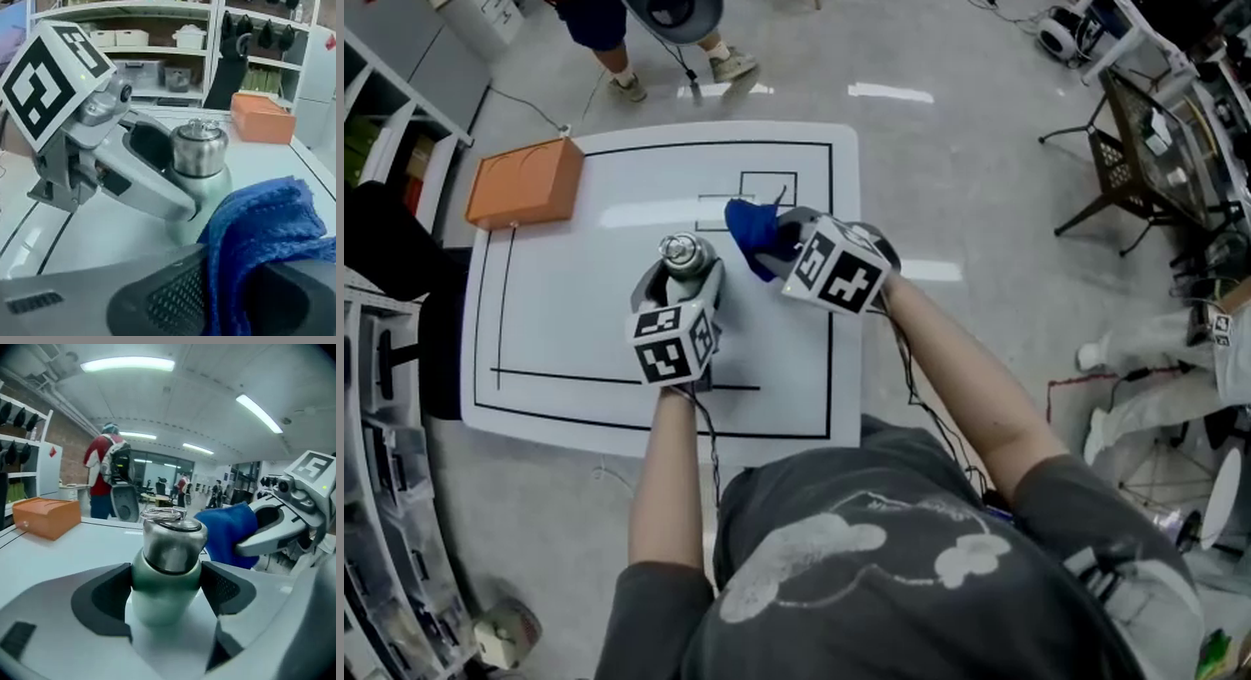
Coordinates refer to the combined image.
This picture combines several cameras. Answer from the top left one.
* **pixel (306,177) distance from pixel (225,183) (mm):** 260
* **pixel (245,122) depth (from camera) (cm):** 41.4
